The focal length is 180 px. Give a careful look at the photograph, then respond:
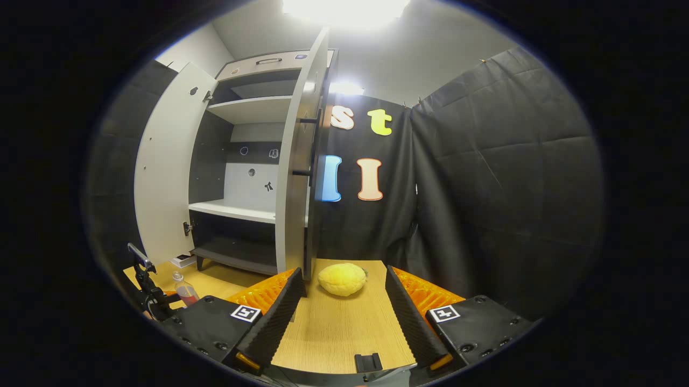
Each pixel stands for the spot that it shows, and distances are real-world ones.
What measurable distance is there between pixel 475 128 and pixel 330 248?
1179mm

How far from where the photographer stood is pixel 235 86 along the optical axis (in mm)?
510

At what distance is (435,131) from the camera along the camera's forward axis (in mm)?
925

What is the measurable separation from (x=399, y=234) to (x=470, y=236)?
1.800 feet

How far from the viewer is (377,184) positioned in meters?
1.117

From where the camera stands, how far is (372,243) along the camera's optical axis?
3.791 ft

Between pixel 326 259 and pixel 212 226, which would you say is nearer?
pixel 212 226

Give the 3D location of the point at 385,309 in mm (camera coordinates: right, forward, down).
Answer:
(162, 545, 519)

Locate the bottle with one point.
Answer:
(186, 293)

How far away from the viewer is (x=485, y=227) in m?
0.571

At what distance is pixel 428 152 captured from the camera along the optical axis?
101.2cm

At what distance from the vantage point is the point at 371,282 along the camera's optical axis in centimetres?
78.4

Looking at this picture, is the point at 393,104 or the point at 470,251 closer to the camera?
the point at 470,251

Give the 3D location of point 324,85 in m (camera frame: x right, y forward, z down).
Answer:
(-0.065, 0.428, -0.397)

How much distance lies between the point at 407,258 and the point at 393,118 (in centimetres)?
122.9

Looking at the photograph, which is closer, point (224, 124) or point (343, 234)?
point (224, 124)

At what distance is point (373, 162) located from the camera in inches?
43.54

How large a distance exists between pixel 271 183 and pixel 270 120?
348 millimetres
